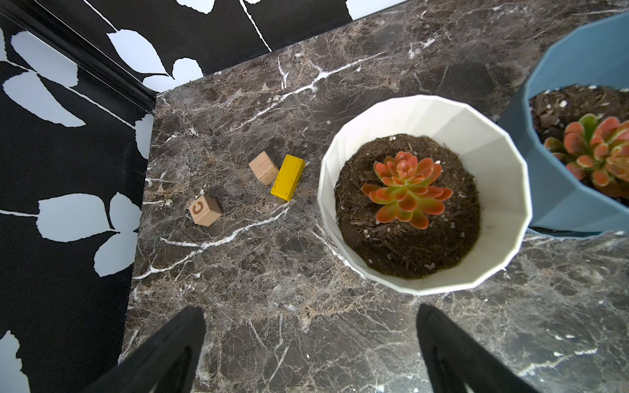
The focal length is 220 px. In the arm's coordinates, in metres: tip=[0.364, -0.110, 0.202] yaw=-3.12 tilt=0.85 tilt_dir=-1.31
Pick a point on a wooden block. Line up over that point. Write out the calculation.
Wooden block: pixel (204, 209)
Where the gripper would land: (349, 290)
Offset right in the picture: about -0.197 m
Offset up in the picture: about 0.099 m
Picture right, in the arm's axes = (cos(yaw), sin(yaw)) = (cos(-3.12), sin(-3.12)) = (-1.000, -0.022)
Picture up, in the arm's axes = (-sin(yaw), cos(yaw)) = (0.022, -1.000)
Move = offset right * picture right + offset up * picture up = -0.197 * (-1.000, -0.022) + 0.099 * (0.022, -1.000) = (0.199, -0.095) m
Target = tip + move = (0.364, -0.110) + (0.199, -0.095) = (0.563, -0.205) m
Distance to move = sqrt(0.199^2 + (-0.095)^2) = 0.221 m
Lined up before the move (within 0.02 m)? 0.221 >= 0.02, so no
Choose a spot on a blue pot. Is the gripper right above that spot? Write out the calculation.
Blue pot: pixel (562, 202)
Where the gripper would land: (349, 290)
Offset right in the picture: about 0.157 m
Offset up in the picture: about 0.059 m
Picture right, in the arm's axes = (cos(yaw), sin(yaw)) = (cos(-3.12), sin(-3.12)) = (-1.000, -0.022)
Picture up, in the arm's axes = (-sin(yaw), cos(yaw)) = (0.022, -1.000)
Move = offset right * picture right + offset up * picture up = 0.157 * (-1.000, -0.022) + 0.059 * (0.022, -1.000) = (-0.156, -0.062) m
Target = tip + move = (0.364, -0.110) + (-0.156, -0.062) = (0.208, -0.172) m
Distance to move = sqrt((-0.156)^2 + (-0.062)^2) = 0.168 m
Lined up (within 0.02 m)? 0.168 >= 0.02, so no
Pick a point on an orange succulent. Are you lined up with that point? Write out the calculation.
Orange succulent: pixel (409, 198)
Where the gripper would land: (349, 290)
Offset right in the picture: about 0.061 m
Offset up in the picture: about 0.068 m
Picture right, in the arm's axes = (cos(yaw), sin(yaw)) = (cos(-3.12), sin(-3.12)) = (-1.000, -0.022)
Picture up, in the arm's axes = (-sin(yaw), cos(yaw)) = (0.022, -1.000)
Move = offset right * picture right + offset up * picture up = 0.061 * (-1.000, -0.022) + 0.068 * (0.022, -1.000) = (-0.060, -0.069) m
Target = tip + move = (0.364, -0.110) + (-0.060, -0.069) = (0.304, -0.179) m
Distance to move = sqrt((-0.060)^2 + (-0.069)^2) = 0.091 m
Lined up (within 0.02 m)? 0.091 >= 0.02, so no
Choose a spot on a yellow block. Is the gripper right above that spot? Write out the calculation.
Yellow block: pixel (291, 169)
Where the gripper would land: (349, 290)
Offset right in the picture: about -0.070 m
Offset up in the picture: about 0.148 m
Picture right, in the arm's axes = (cos(yaw), sin(yaw)) = (cos(-3.12), sin(-3.12)) = (-1.000, -0.022)
Picture up, in the arm's axes = (-sin(yaw), cos(yaw)) = (0.022, -1.000)
Move = offset right * picture right + offset up * picture up = -0.070 * (-1.000, -0.022) + 0.148 * (0.022, -1.000) = (0.073, -0.146) m
Target = tip + move = (0.364, -0.110) + (0.073, -0.146) = (0.437, -0.256) m
Distance to move = sqrt(0.073^2 + (-0.146)^2) = 0.163 m
Lined up (within 0.02 m)? 0.163 >= 0.02, so no
